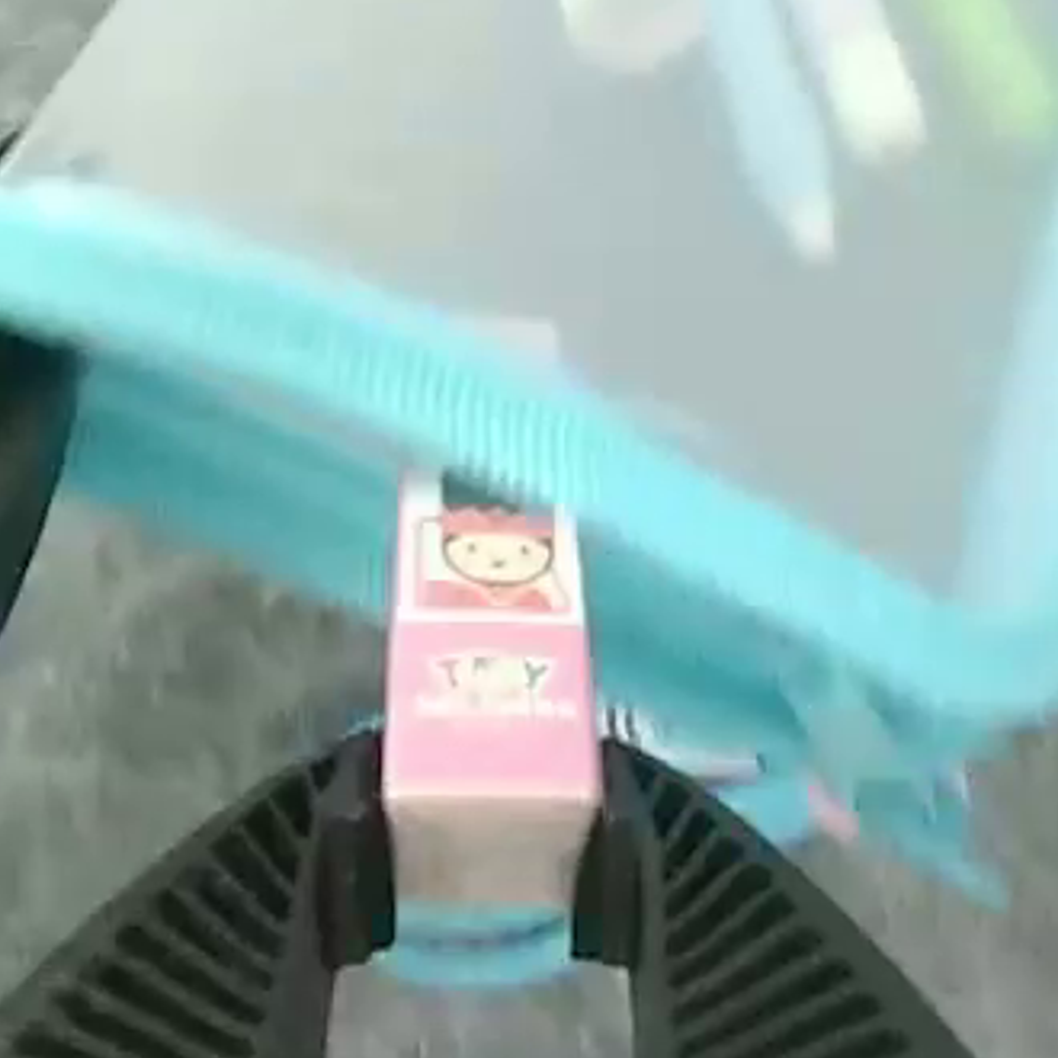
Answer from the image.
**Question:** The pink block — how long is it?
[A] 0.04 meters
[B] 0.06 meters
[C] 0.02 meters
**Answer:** A

